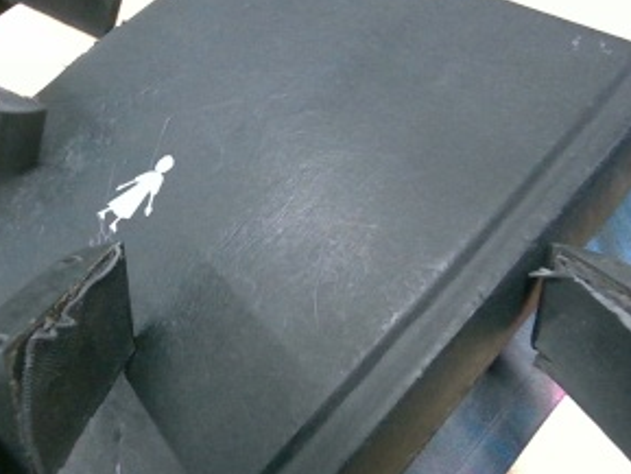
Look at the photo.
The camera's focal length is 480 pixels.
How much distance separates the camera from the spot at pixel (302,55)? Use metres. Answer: Looks like 0.113 m.
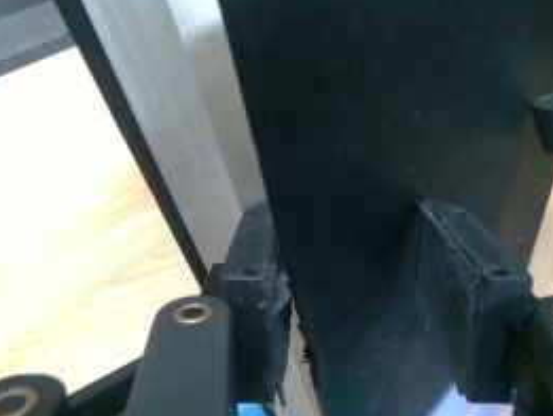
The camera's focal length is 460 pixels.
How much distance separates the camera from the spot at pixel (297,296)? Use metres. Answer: Looks like 0.091 m.
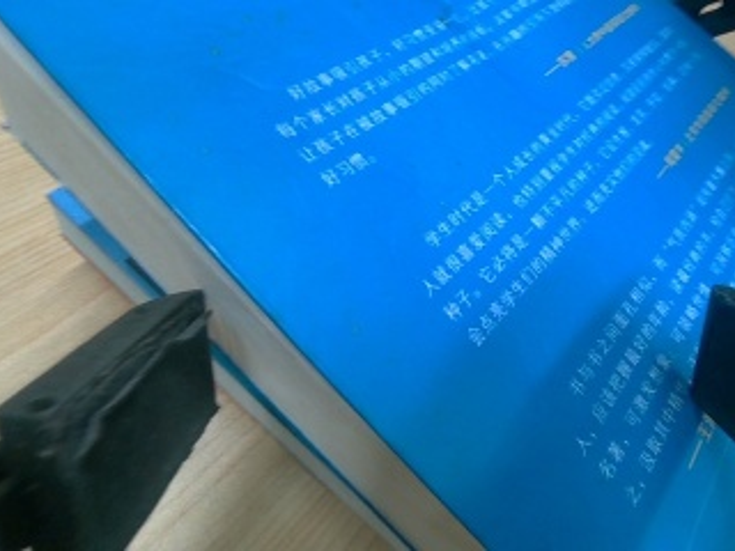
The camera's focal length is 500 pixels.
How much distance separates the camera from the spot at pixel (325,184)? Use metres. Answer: Looks like 0.092 m.
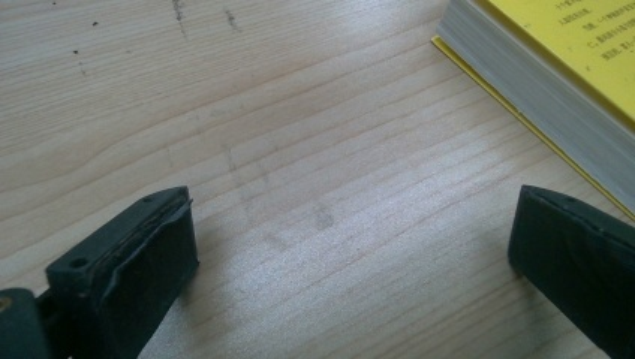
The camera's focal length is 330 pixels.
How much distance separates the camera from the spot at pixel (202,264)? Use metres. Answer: Looks like 0.097 m.
